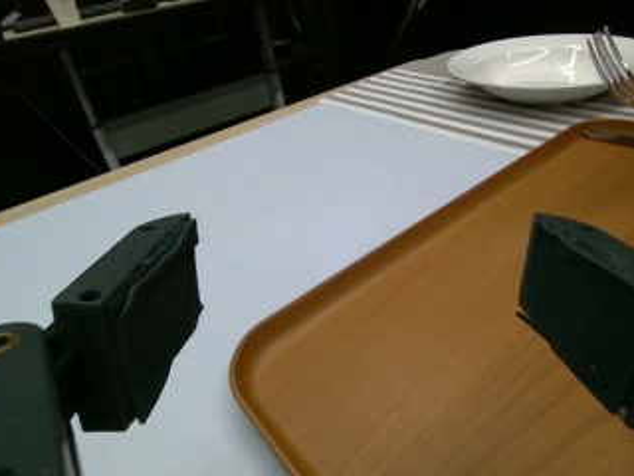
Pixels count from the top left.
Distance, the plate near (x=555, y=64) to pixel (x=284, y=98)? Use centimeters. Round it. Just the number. 152
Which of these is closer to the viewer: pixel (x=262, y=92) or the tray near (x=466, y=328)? tray near (x=466, y=328)
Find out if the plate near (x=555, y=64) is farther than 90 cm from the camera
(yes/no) No.
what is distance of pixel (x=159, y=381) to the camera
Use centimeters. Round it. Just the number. 8
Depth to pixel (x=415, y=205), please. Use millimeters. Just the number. 325
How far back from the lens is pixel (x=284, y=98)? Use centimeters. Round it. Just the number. 191
